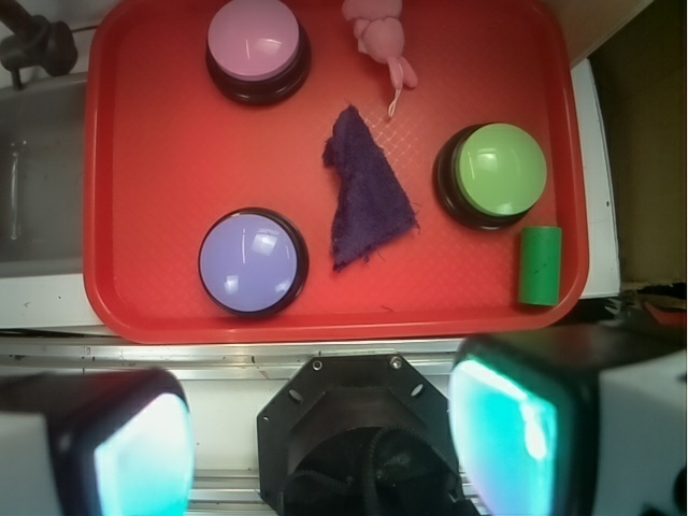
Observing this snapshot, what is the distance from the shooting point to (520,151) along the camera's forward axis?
26.6 centimetres

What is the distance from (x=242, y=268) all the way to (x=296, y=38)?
18.2 centimetres

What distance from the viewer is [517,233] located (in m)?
0.296

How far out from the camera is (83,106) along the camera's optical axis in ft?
0.958

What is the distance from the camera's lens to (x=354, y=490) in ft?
0.626

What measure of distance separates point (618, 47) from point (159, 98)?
410 mm

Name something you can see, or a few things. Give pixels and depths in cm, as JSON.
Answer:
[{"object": "pink-topped button", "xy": [255, 42], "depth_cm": 26.3}, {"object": "dark purple-blue terry rag", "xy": [367, 195], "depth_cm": 27.0}, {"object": "green-topped button", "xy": [497, 173], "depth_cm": 26.5}, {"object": "purple button", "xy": [253, 262], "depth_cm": 25.7}, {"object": "pink plush toy", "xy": [380, 33], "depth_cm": 27.6}, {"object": "red tray", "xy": [151, 161], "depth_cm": 29.0}]

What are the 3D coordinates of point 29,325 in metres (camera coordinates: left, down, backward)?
(0.252, 0.053, -0.282)

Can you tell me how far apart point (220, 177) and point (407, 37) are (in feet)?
0.668

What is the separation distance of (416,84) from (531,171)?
11.9cm

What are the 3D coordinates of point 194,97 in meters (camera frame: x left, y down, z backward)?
(0.112, -0.140, -0.293)

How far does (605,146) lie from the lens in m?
0.306

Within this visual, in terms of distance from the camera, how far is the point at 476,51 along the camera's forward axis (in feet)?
0.991

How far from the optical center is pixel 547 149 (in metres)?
0.300

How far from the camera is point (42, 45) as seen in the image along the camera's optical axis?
263mm
